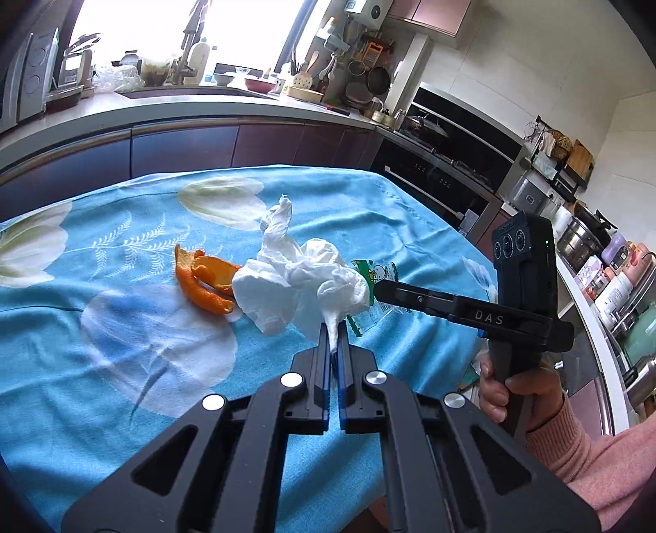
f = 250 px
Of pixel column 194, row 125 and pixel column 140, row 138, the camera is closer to pixel column 140, row 138.
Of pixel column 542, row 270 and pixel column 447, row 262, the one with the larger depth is pixel column 447, row 262.
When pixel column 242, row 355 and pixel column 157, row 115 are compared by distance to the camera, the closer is pixel column 242, row 355.
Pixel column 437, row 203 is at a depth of 1401 mm.
